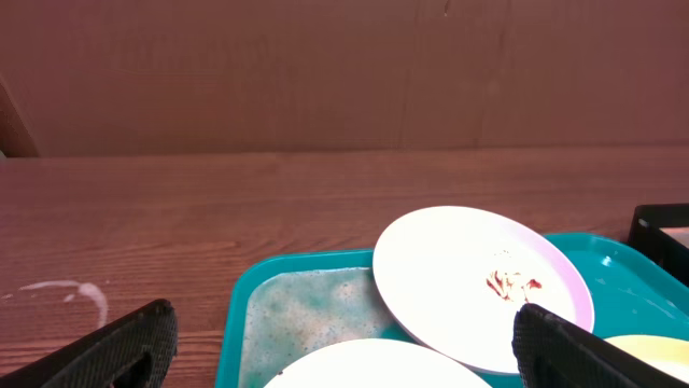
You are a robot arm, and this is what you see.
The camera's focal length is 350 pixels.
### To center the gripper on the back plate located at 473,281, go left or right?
right

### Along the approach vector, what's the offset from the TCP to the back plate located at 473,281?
approximately 7.6 in

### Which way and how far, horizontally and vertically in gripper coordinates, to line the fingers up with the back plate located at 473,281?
4.8 in right, 5.9 in down

